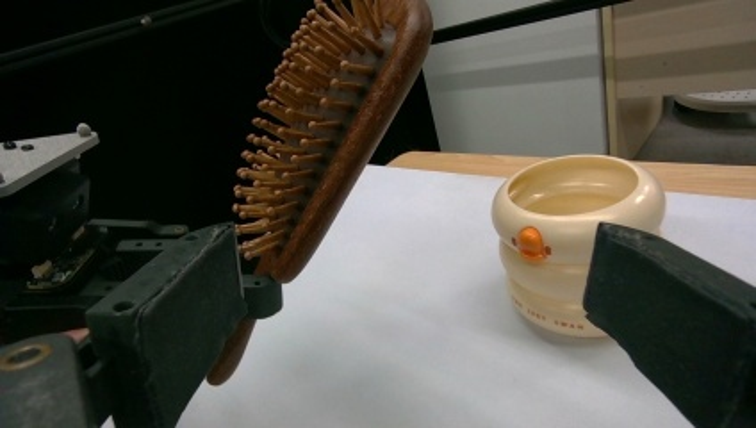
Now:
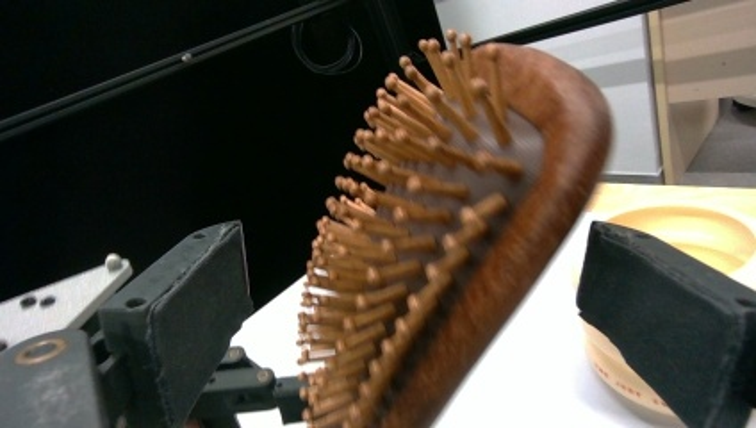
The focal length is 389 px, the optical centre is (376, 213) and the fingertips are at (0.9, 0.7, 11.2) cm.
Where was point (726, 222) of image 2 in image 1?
[619, 169]
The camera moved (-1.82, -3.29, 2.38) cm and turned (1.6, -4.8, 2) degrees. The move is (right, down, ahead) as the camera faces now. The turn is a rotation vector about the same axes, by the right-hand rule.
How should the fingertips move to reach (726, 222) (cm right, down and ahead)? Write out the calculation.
Same point in image 1: (619, 169)
Lens distortion: small
With the camera's turn undone = (619, 169) rotated by (-1.6, 4.8, -2) degrees = (664, 168)
Disparity in x = 664 - 726 = -62 px
Pixels from centre = 664 - 376 = 288 px
Depth = (focal length * move right - pixels from centre * move ahead) / disparity = (389 * (-1.82) - 288 * 2.38) / (-62) = (-707.98 - 685.44) / (-62) = -1393.42 / (-62) = 22.5 cm
Right of the camera ≈ 20.5 cm
Down from the camera ≈ 0.5 cm
From the fingertips = (right, down, depth) - fingertips = (20.5, 0.5, 22.5) - (0.9, 0.7, 11.2) = (19.6, -0.2, 11.3) cm
Would the fingertips close on that exact spot? no
